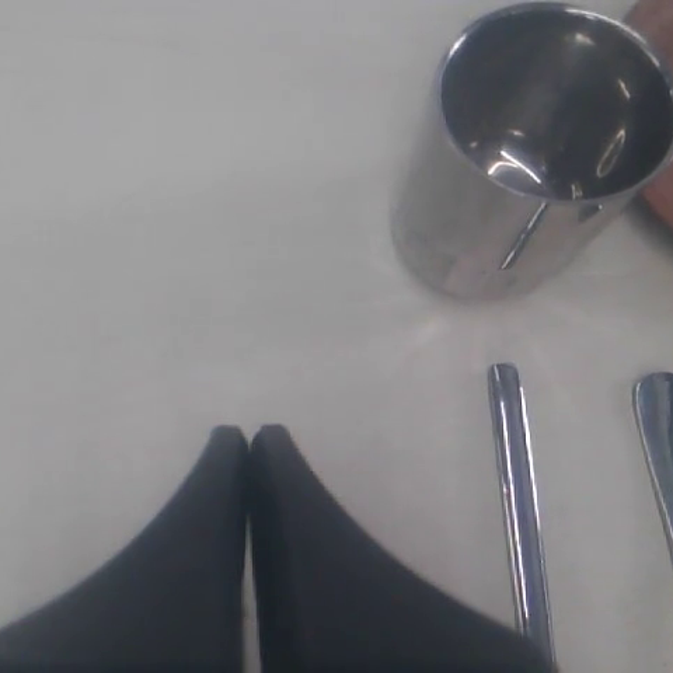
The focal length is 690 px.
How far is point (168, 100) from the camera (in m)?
0.311
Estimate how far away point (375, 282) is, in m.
0.274
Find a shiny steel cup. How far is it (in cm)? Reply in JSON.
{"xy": [557, 111], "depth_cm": 24.7}
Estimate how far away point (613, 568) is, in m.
0.231
